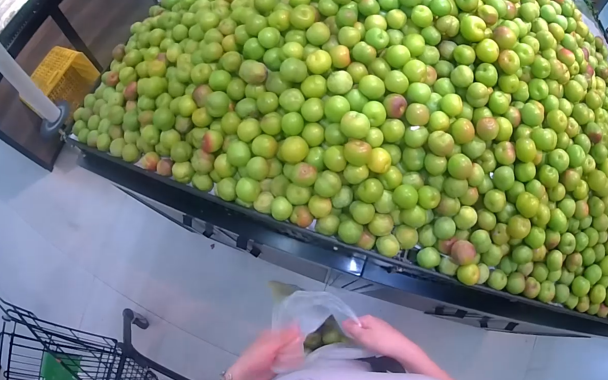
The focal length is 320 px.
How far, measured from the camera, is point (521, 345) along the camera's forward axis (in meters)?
1.103

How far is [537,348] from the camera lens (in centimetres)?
105.6

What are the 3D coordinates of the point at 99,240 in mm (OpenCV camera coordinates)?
(-1116, 265, 1431)

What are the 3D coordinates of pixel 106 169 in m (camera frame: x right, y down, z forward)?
(-0.496, -0.054, 0.678)

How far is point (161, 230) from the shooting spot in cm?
137.7

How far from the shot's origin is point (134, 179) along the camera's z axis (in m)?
0.653

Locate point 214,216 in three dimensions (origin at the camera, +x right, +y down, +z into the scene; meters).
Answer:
(-0.191, 0.055, 0.650)

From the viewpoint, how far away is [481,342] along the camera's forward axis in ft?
3.979

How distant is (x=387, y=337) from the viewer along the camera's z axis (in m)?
0.419

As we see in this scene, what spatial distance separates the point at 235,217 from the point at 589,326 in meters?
0.830

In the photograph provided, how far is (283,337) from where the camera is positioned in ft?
1.257

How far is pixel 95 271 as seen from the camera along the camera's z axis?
1.396m

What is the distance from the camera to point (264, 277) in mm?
1338
